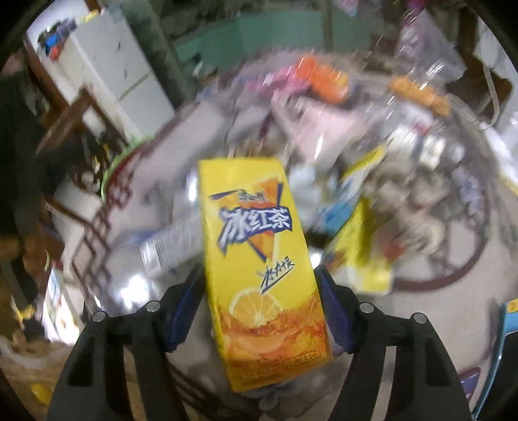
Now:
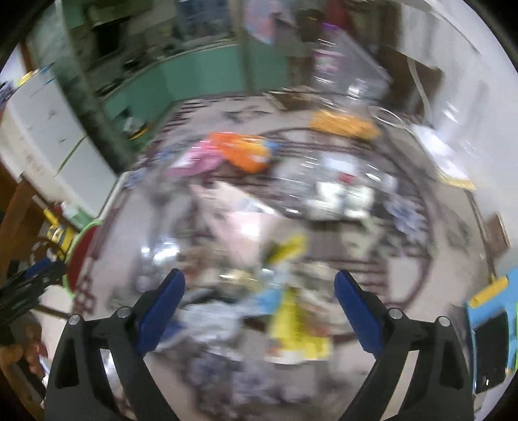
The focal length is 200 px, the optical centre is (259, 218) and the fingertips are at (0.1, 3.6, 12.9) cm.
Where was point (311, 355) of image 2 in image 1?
[372, 282]
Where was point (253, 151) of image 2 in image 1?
[337, 80]
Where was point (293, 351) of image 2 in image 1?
[353, 268]
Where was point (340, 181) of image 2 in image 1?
[415, 129]
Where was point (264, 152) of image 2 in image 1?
[346, 85]
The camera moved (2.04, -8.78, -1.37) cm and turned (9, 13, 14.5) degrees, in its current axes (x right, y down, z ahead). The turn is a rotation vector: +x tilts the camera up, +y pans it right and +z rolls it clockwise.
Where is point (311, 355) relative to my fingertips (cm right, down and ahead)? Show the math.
Match in image 1: (372, 282)
Lens distortion: too large to triangulate
Depth by eye ≈ 16.7 cm
Right of the camera ≈ 5.4 cm
Down from the camera ≈ 14.3 cm
From the fingertips = (right, down, depth) − fingertips = (5.4, 14.3, 16.7) − (0.1, 3.6, 12.9) = (5.3, 10.7, 3.8) cm
Is that point where the fingertips would close? no
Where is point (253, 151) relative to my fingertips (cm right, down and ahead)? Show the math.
Match in image 1: (337, 80)
Lens distortion: too large to triangulate
Depth by eye ≈ 31.8 cm
Right of the camera ≈ -1.0 cm
Down from the camera ≈ -11.1 cm
From the fingertips = (right, down, depth) − fingertips = (-1.0, -11.1, 31.8) − (0.1, 3.6, 12.9) = (-1.1, -14.7, 18.9) cm
Is that point where the fingertips would close? no
